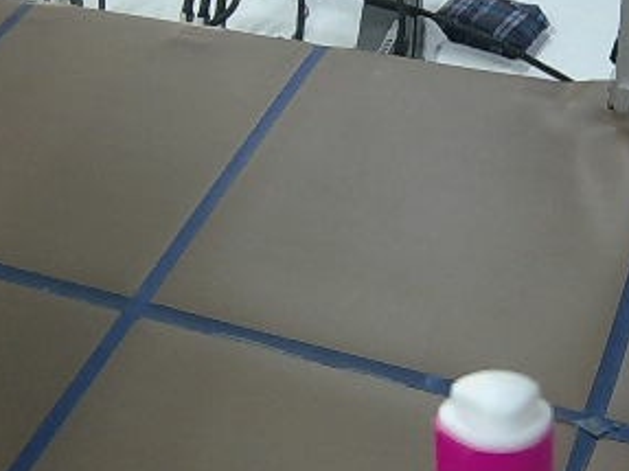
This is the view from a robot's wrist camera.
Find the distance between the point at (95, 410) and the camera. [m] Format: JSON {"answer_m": 0.509}
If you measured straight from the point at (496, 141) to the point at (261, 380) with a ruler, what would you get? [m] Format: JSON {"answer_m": 0.205}
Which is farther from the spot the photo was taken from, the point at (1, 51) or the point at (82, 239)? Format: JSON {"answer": "point at (1, 51)"}
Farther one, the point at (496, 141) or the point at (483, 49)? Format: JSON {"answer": "point at (483, 49)"}
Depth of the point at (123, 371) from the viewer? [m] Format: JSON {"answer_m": 0.524}
